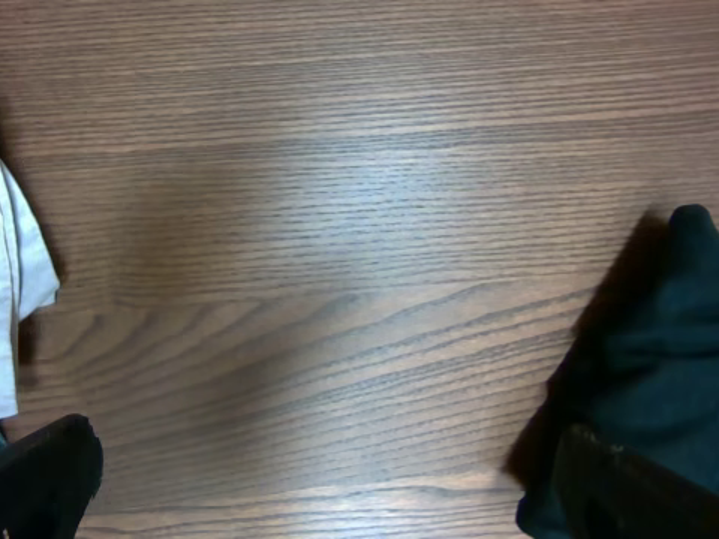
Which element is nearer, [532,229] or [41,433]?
[41,433]

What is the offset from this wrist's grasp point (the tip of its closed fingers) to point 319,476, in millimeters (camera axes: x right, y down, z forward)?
(-18, 94, 202)

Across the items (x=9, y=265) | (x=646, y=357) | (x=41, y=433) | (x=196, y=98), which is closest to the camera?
(x=41, y=433)

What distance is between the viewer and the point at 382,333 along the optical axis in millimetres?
294

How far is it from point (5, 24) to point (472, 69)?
0.259 metres

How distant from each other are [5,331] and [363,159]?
0.209m

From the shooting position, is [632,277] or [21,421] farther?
[632,277]

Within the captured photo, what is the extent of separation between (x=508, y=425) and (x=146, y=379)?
0.224m

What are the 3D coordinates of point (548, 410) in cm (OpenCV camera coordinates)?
(12.0, 9.0, 31.5)

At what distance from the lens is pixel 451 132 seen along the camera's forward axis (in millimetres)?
289

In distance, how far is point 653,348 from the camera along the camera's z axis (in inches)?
11.57

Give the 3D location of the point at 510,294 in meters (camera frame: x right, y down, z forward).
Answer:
(0.091, 0.015, 0.304)

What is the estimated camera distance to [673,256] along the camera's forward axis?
0.294m

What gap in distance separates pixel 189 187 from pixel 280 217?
5.4 centimetres

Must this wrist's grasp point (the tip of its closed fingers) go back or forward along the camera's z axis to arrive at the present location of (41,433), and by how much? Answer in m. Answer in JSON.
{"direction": "back", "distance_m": 0.017}

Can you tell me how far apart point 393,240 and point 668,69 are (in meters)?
0.198

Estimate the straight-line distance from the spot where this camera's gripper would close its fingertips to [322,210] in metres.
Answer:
0.199

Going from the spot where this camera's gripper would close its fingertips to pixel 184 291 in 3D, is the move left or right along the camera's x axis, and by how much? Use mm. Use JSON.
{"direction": "left", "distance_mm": 93}

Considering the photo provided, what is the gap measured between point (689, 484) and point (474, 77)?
0.260 m

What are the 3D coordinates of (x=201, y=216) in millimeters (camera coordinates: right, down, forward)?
(-90, -30, 272)

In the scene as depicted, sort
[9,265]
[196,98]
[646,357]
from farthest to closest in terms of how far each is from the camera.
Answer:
[646,357] → [196,98] → [9,265]

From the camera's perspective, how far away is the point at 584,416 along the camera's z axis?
295 millimetres

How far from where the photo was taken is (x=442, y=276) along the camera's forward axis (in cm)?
29.6

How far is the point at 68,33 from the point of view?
0.252 m

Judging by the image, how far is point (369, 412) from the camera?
29.8 centimetres

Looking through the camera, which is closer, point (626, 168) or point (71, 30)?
point (71, 30)

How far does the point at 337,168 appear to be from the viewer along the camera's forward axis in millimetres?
281
